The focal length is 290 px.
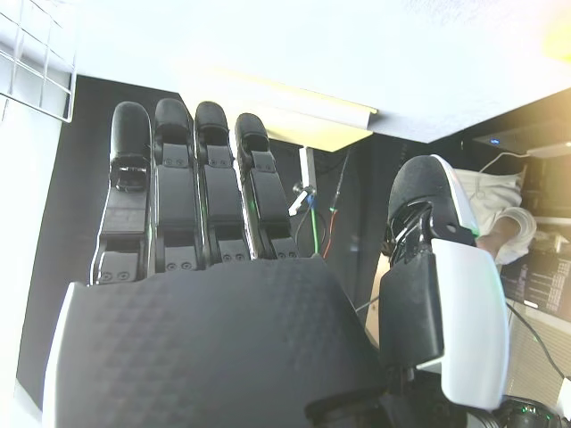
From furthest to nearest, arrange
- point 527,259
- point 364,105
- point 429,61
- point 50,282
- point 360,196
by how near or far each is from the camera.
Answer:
point 527,259 > point 360,196 > point 50,282 > point 364,105 > point 429,61

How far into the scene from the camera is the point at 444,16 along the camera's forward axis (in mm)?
177

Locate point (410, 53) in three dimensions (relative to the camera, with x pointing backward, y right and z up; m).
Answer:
(-0.225, 0.099, 0.144)

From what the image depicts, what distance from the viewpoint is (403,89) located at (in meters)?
0.29

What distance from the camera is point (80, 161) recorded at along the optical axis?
0.56m

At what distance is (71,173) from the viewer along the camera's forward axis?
21.60 inches

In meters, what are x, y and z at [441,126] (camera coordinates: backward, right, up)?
(-0.374, 0.203, 0.140)

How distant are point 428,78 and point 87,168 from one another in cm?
61.9

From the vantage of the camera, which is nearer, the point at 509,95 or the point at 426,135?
the point at 509,95

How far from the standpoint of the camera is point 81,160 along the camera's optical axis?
55.8 centimetres

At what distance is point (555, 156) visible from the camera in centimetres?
74.9

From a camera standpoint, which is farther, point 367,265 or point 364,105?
point 367,265

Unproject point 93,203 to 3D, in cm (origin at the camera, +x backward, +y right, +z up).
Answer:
(-58.6, -40.8, 5.8)

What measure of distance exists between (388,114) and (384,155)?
0.55 m

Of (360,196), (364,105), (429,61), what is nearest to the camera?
(429,61)

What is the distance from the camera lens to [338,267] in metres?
0.89

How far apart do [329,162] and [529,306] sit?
5.376 feet

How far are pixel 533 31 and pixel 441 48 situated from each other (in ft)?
0.19

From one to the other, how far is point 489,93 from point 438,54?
85 mm

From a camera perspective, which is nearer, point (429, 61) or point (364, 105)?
point (429, 61)

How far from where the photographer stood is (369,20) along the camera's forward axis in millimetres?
196

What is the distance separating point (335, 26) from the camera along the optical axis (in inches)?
8.29

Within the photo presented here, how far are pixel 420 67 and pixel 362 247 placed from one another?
70.6cm
